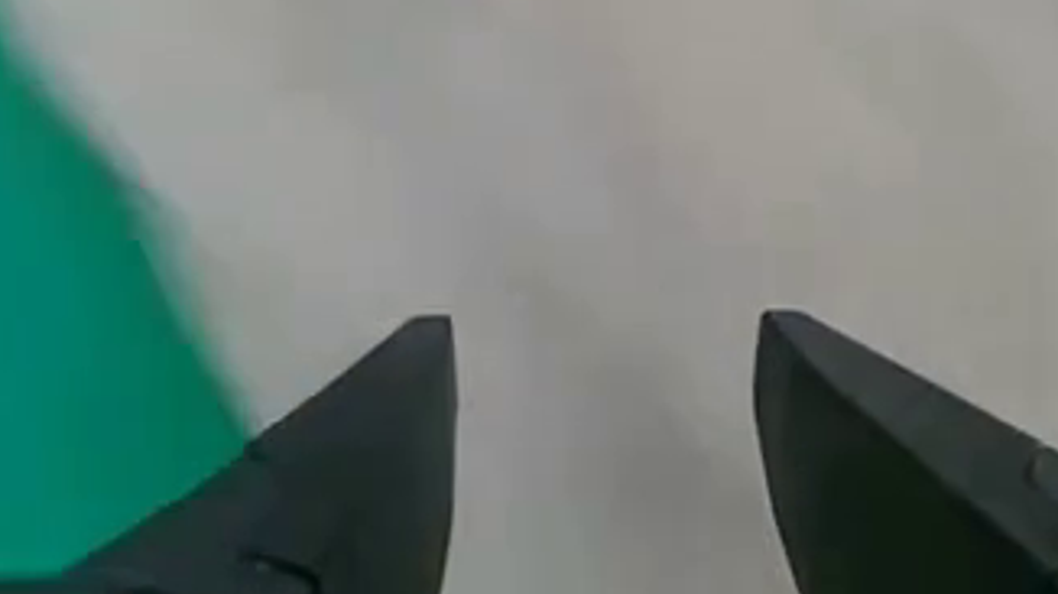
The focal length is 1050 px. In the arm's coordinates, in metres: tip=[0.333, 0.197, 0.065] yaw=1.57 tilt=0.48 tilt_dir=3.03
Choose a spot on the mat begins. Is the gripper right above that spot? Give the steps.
Mat begins: pixel (598, 381)
Where the gripper would land: (544, 359)
Gap right in the picture ≈ 0.009 m
Gap up in the picture ≈ -0.003 m
Picture right, in the arm's axes = (cos(yaw), sin(yaw)) = (cos(1.57), sin(1.57)) = (0.001, 1.000)
Picture up, in the arm's axes = (-sin(yaw), cos(yaw)) = (-1.000, 0.001)
Move = gap right × picture right + gap up × picture up = 0.009 × (0.001, 1.000) + (-0.003) × (-1.000, 0.001) = (0.003, 0.009) m
Target = tip + move = (0.333, 0.197) + (0.003, 0.009) = (0.336, 0.206) m
Distance to move = √(0.003² + 0.009²) = 0.009 m
Lined up (within 0.02 m)? 0.009 < 0.02, so yes
